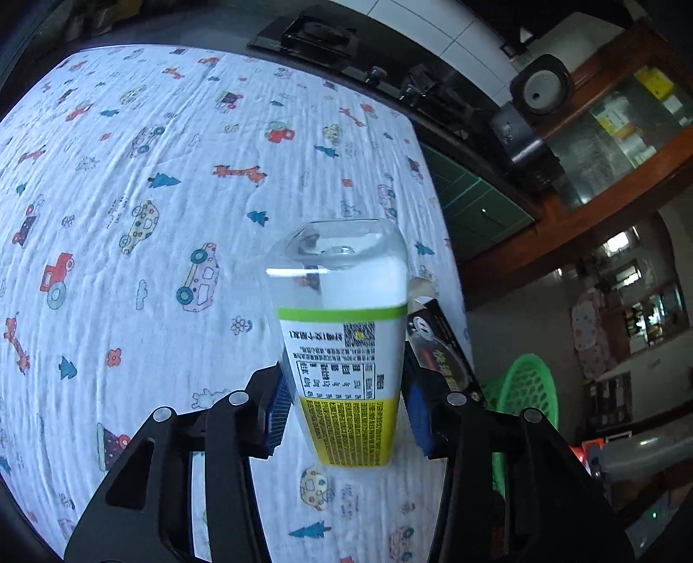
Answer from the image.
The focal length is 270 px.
- Would you say the spot at (569, 341) sits under 100 centimetres away from the camera? Yes or no?
- no
- How far away from the viewer does the spot at (365, 507) sit?
- ~16 centimetres
- Is the spot at (574, 313) more in the foreground than the spot at (371, 142)? Yes or no?
- no
- For this image, is the spot at (535, 343) less than 400 centimetres away from the camera? Yes or no?
- yes
- Give me the range from the camera to the spot at (401, 301).
- ~8 centimetres
- What is the true 3D distance from the spot at (401, 301) to the spot at (365, 507)?
- ~19 centimetres
